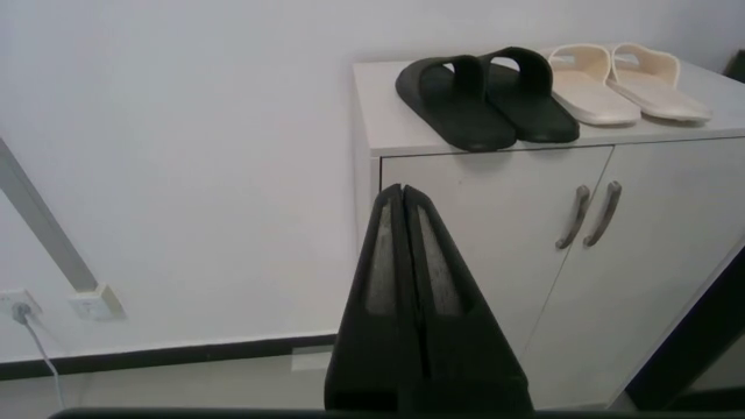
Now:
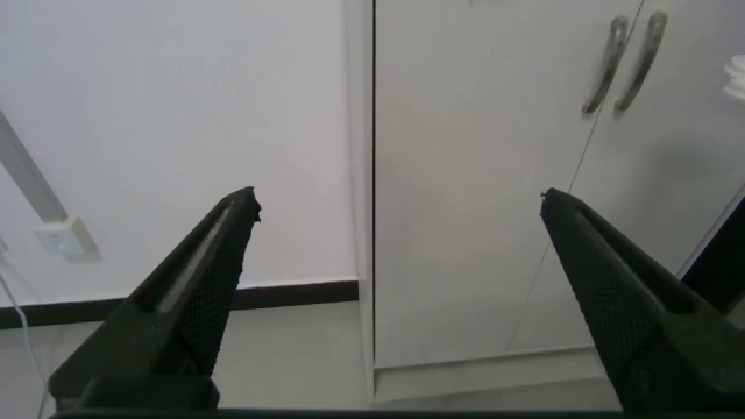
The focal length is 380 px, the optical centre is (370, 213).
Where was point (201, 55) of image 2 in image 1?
[223, 157]
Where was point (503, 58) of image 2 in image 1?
[488, 220]
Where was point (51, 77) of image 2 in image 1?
[89, 178]
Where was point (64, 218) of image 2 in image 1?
[95, 286]
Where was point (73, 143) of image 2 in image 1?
[105, 229]
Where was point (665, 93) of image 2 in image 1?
[624, 231]
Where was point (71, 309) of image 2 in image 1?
[97, 360]
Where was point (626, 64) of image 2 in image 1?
[591, 216]
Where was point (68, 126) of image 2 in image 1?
[101, 215]
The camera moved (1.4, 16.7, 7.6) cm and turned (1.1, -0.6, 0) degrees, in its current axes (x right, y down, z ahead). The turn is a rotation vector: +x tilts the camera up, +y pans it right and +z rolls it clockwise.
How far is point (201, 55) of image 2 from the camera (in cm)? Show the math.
Same point in image 1: (223, 157)
Lens distortion: small
Corrected for the turn = (223, 157) rotated by (-1.1, 0.6, 0) degrees = (228, 165)
Parallax in y = 165 - 55 = 110 px
Pixels from centre = 165 - 213 = -48 px
Depth = (focal length * move down - pixels from centre * move ahead) / parallax = (380 * 16.7 - (-48) * 7.6) / 110 = (6346 - (-364.8)) / 110 = 6710.8 / 110 = 61.0 cm
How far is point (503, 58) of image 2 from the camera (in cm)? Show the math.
Same point in image 1: (488, 220)
Lens distortion: small
Corrected for the turn = (488, 220) rotated by (-1.1, 0.6, 0) degrees = (492, 227)
Parallax in y = 227 - 58 = 169 px
Pixels from centre = 227 - 213 = 14 px
Depth = (focal length * move down - pixels from centre * move ahead) / parallax = (380 * 16.7 - 14 * 7.6) / 169 = (6346 - 106.4) / 169 = 6239.6 / 169 = 36.9 cm
